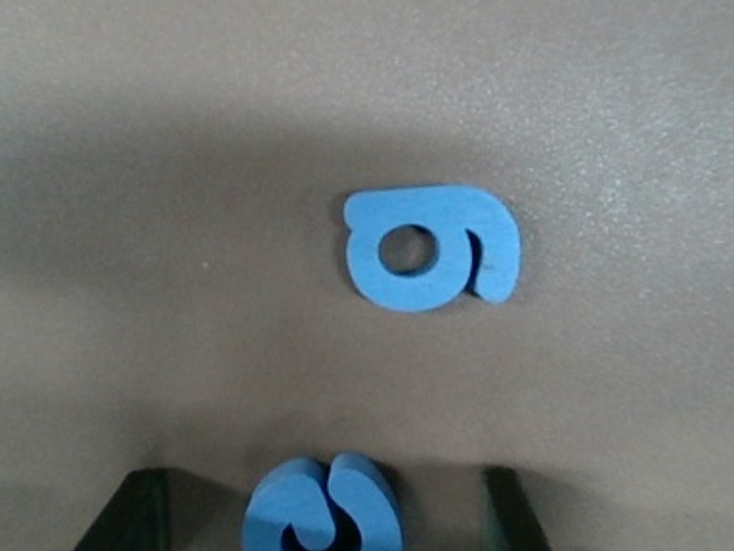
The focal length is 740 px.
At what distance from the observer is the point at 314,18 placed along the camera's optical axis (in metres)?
0.141

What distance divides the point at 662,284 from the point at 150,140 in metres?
0.105

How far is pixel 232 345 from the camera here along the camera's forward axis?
15.0 centimetres

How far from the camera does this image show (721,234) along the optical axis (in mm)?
144

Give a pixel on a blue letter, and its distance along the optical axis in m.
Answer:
(322, 536), 0.148 m

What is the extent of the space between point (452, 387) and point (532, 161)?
4.8cm

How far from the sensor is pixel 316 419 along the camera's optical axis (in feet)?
0.497

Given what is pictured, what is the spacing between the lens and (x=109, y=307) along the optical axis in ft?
0.491

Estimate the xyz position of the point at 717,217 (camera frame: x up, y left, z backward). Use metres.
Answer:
(0.011, -0.069, -0.144)

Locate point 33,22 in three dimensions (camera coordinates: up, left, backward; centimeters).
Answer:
(5.0, 6.6, -14.3)

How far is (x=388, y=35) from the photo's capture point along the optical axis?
0.141 m

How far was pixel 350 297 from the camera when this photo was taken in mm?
148

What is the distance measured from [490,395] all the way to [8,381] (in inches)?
3.85

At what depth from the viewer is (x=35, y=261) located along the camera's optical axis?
14.9 cm
